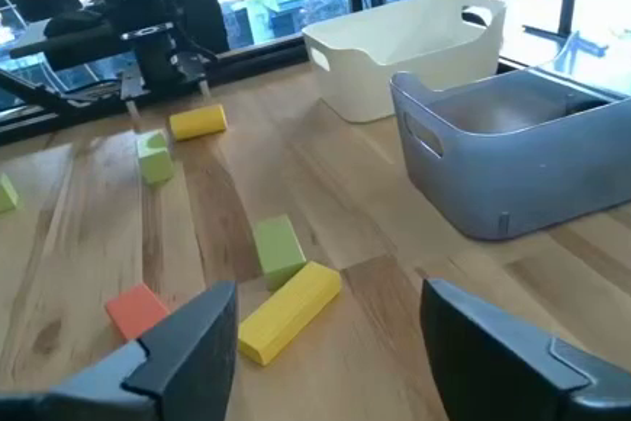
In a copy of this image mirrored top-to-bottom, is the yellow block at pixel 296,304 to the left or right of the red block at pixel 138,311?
right
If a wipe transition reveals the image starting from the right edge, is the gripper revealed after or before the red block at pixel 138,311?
before
